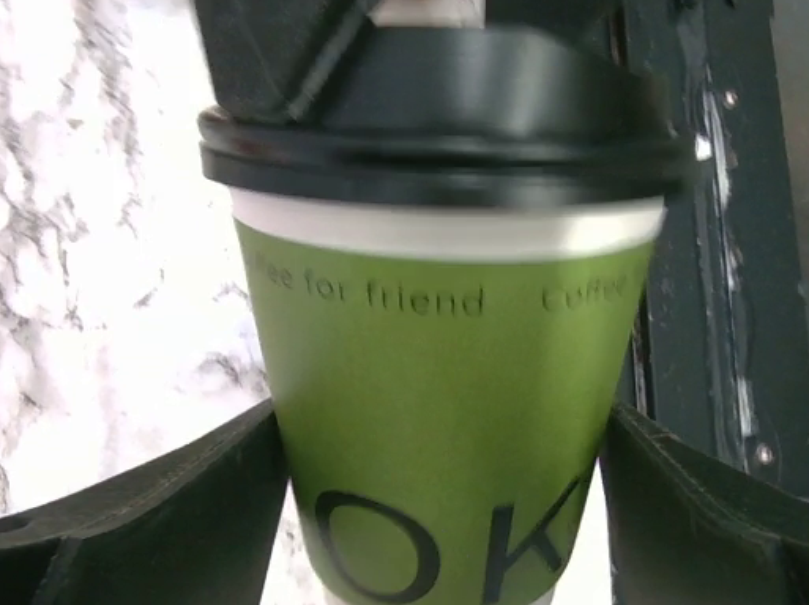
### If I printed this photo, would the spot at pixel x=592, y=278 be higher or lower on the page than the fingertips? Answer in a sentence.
The spot at pixel x=592, y=278 is higher in the photo.

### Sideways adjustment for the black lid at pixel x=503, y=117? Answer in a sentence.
That's 0.011 m to the right.

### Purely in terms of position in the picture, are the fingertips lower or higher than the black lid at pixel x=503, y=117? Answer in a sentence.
The fingertips are lower in the picture.

